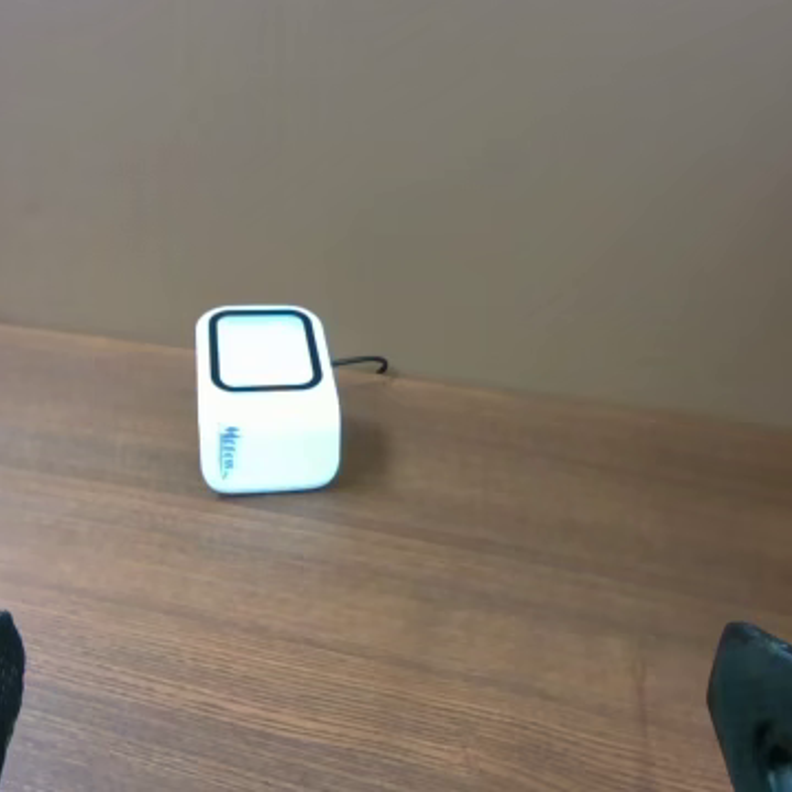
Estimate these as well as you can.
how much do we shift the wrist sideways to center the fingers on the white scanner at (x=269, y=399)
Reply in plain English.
The lateral shift required before the jaws line up with the white scanner at (x=269, y=399) is 6.4 cm to the left.
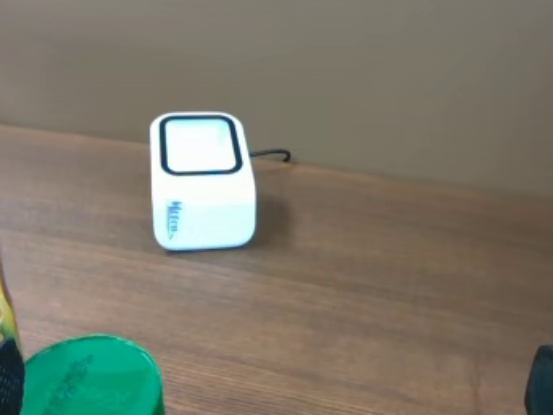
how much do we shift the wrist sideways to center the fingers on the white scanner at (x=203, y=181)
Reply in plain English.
The lateral shift required before the jaws line up with the white scanner at (x=203, y=181) is 6.3 cm to the left.
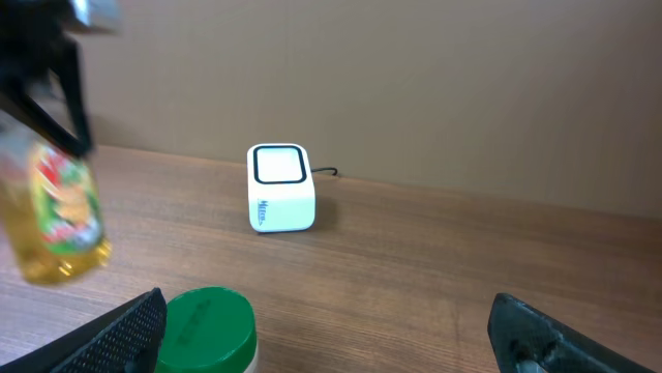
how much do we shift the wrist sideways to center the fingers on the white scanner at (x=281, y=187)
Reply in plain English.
The lateral shift required before the jaws line up with the white scanner at (x=281, y=187) is 6.4 cm to the left.
